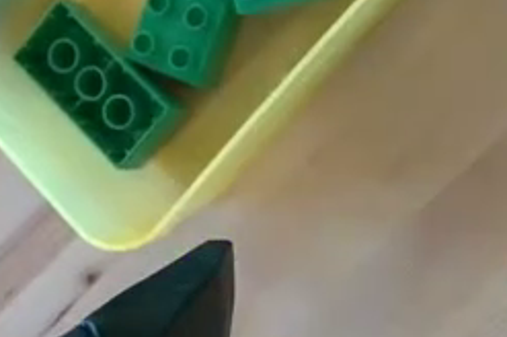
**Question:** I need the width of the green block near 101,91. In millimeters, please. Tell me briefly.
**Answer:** Just about 31 millimetres.

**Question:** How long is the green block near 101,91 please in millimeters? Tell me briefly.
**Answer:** Roughly 67 millimetres.

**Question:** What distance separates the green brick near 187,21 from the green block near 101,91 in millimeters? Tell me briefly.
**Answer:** Approximately 45 millimetres.

